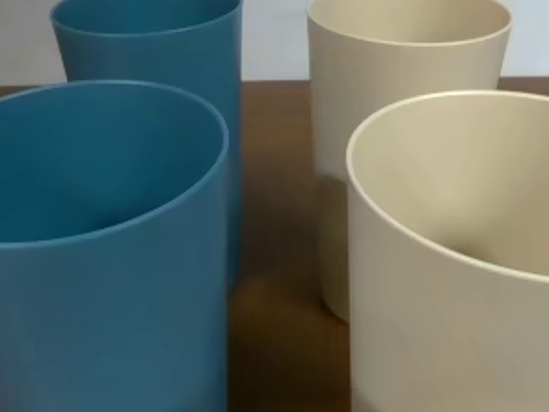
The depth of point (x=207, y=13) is 302 millimeters.
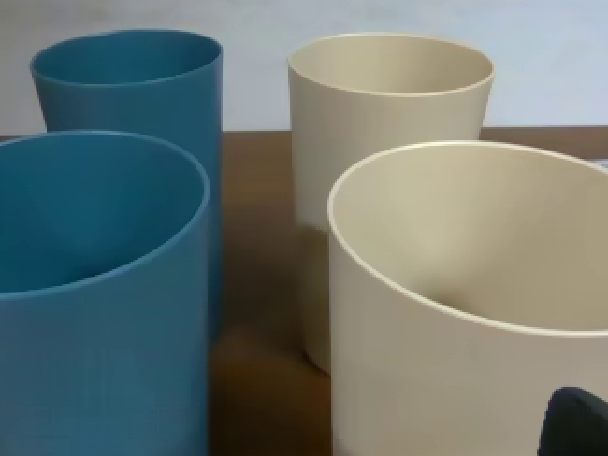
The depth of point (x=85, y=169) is 194 millimeters.
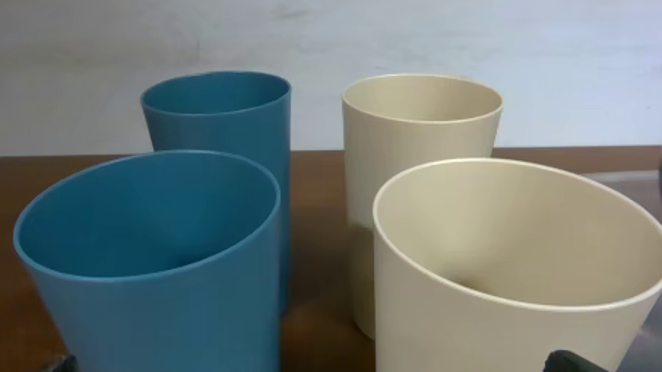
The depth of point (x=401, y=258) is 134 millimeters.
